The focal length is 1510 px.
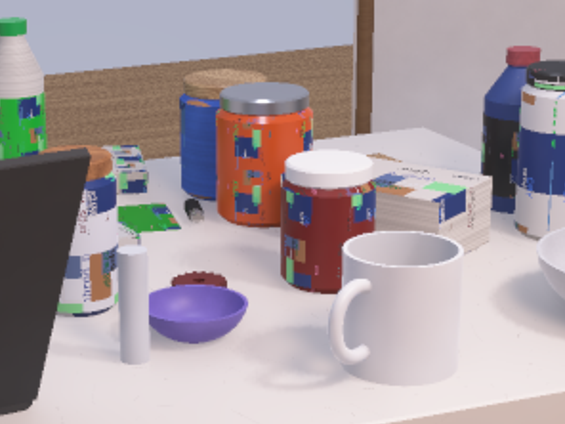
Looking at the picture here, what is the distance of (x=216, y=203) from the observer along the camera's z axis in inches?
57.62

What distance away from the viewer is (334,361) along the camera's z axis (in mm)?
1084

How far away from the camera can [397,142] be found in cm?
169.0

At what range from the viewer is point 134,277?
3.460 feet

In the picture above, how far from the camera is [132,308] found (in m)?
1.061

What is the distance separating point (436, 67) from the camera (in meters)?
2.561

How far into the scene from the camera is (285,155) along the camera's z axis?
1367 mm
